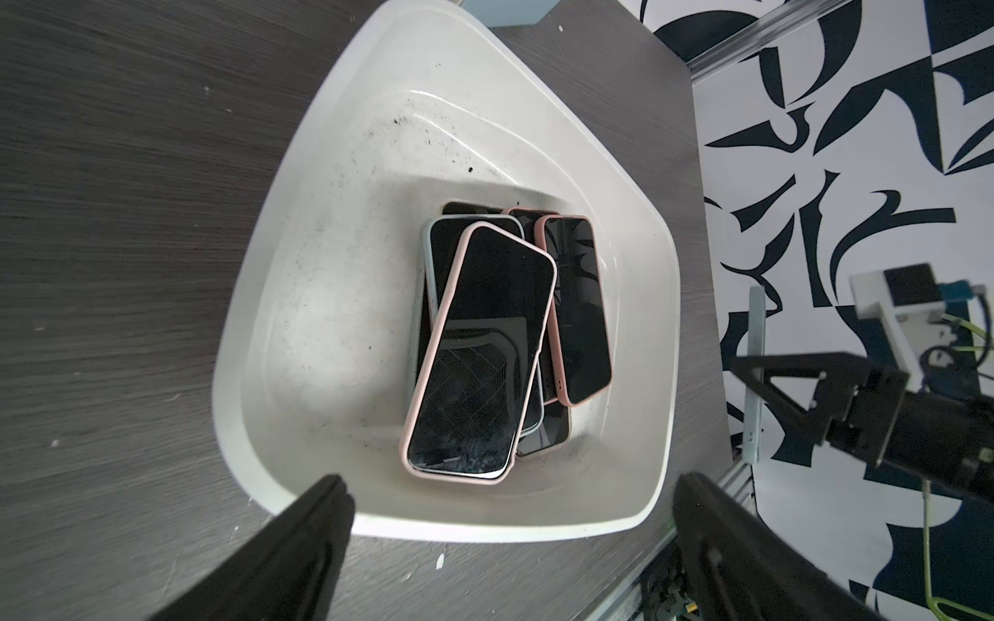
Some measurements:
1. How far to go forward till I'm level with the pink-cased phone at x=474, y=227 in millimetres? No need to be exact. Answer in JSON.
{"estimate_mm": 154}
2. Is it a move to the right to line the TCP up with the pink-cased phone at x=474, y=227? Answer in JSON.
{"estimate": false}
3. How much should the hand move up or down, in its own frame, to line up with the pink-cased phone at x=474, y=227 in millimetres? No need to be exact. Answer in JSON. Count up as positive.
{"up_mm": 28}
